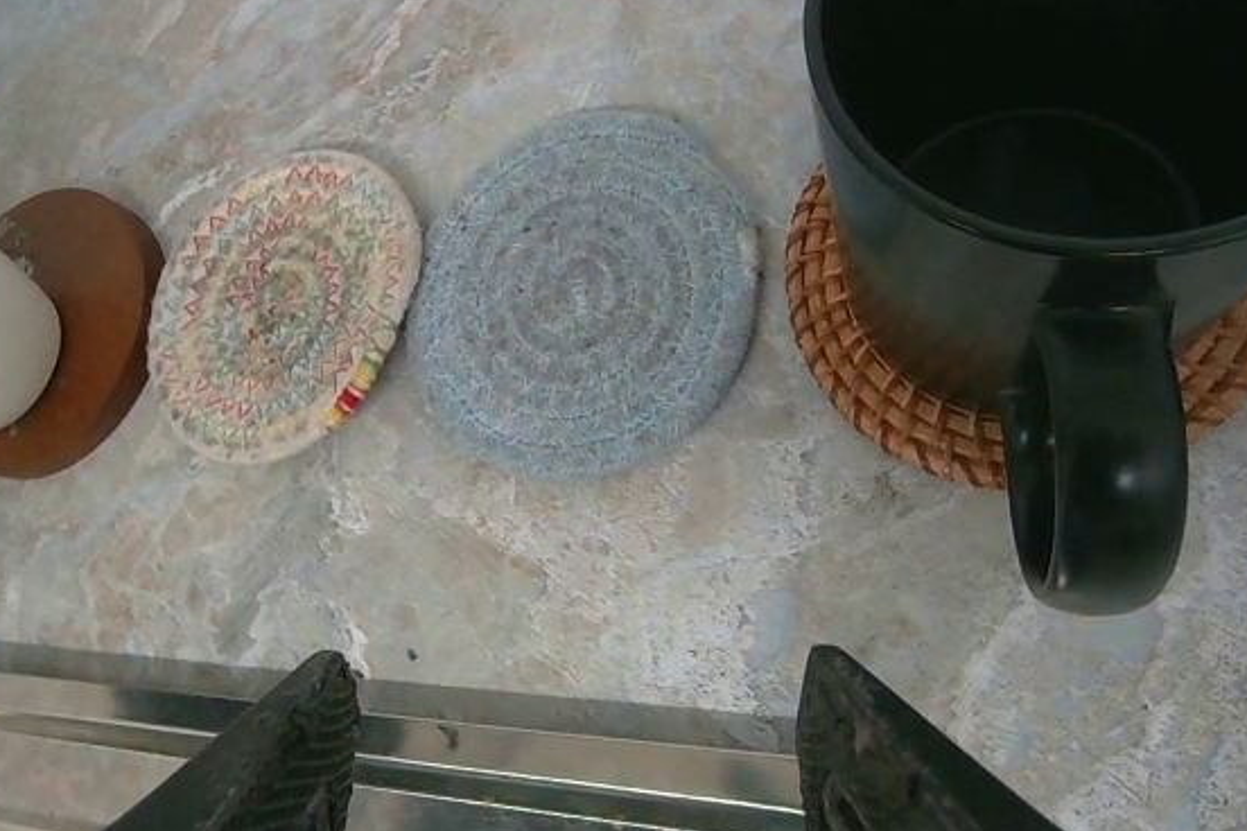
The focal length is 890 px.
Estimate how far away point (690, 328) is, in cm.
23.1
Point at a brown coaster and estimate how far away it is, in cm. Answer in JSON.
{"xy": [80, 242], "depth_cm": 32.0}
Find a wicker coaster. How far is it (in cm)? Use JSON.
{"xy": [952, 441], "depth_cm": 20.1}
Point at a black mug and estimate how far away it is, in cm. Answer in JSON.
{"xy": [1038, 10], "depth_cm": 17.2}
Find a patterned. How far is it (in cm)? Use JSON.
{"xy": [281, 303], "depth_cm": 28.3}
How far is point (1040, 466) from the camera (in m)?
0.17
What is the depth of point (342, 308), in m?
0.27
